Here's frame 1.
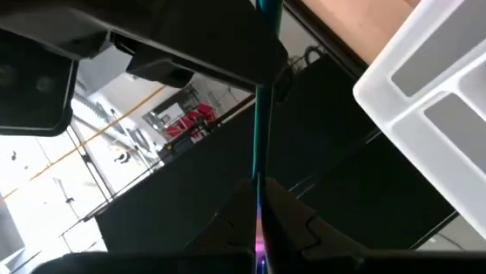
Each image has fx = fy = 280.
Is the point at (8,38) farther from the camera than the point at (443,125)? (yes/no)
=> no
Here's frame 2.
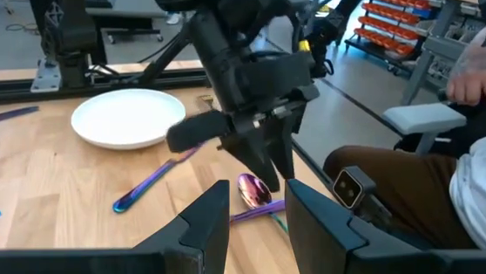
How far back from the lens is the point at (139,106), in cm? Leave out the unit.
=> 56.0
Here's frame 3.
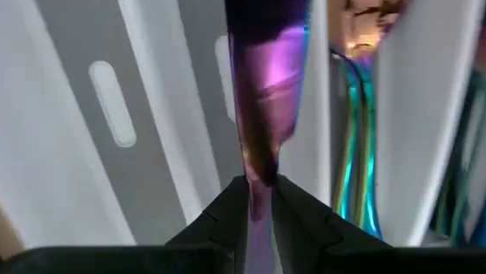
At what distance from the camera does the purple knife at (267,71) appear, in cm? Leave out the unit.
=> 8.3
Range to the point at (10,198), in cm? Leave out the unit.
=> 14.2
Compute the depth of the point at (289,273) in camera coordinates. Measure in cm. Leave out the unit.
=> 8.4
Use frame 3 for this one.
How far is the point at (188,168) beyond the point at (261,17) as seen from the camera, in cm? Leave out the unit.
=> 7.5
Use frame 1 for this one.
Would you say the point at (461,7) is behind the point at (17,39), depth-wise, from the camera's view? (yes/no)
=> yes
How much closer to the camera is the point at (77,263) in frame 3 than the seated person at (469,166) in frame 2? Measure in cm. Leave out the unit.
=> 50.6
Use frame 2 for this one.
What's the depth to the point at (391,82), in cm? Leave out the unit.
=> 303.3
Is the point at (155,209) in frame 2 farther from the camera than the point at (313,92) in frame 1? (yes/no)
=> no
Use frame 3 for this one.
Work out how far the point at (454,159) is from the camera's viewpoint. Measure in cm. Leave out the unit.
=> 16.6
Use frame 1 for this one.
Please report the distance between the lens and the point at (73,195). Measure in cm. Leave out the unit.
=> 366.3
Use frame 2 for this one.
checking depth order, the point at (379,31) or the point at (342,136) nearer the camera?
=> point at (342,136)
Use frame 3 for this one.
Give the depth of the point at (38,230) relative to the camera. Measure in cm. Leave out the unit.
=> 15.0
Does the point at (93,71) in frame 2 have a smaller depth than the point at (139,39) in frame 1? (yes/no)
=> no
